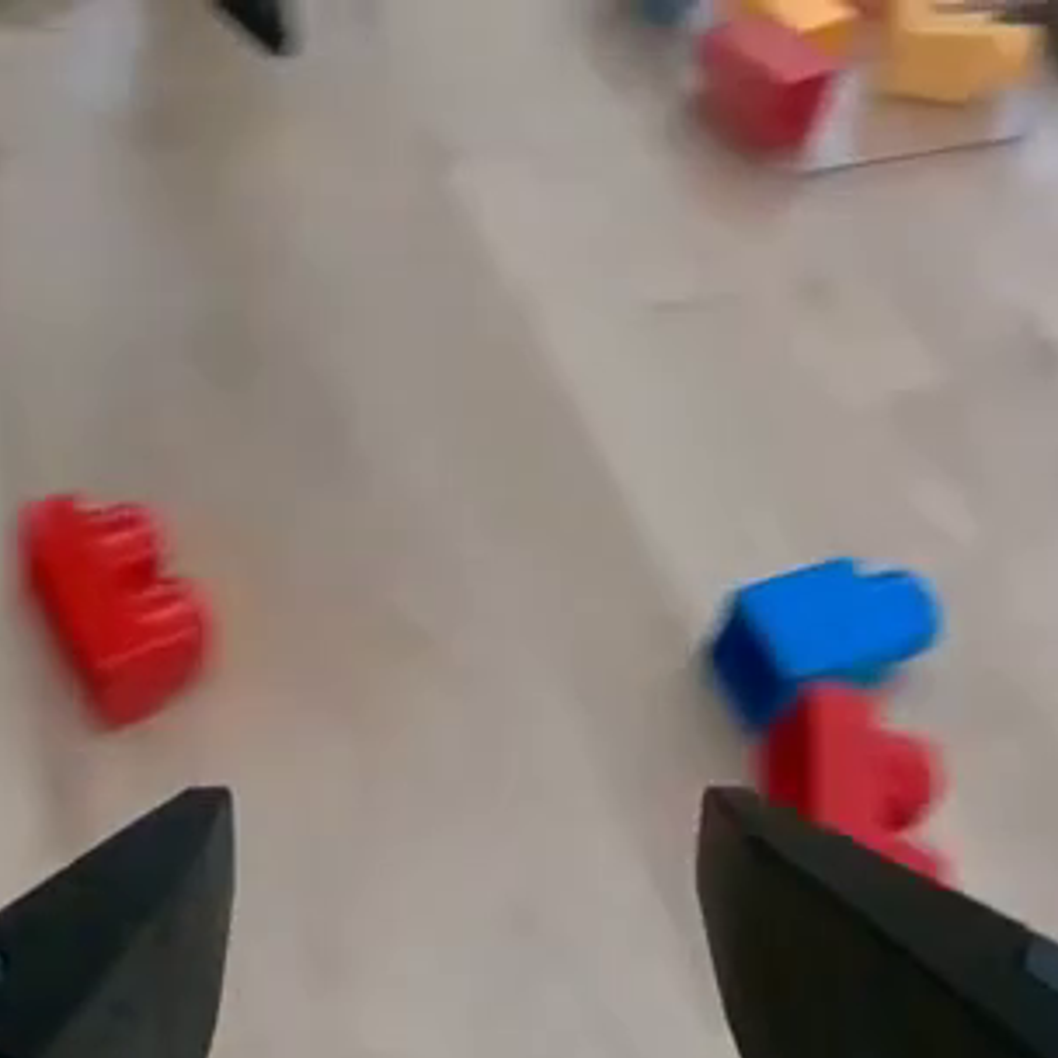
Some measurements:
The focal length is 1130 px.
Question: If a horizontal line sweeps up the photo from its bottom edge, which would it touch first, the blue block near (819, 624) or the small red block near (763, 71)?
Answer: the blue block

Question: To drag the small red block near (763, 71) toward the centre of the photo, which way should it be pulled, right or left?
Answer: left

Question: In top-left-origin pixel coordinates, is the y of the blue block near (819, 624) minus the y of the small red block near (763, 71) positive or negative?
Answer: positive

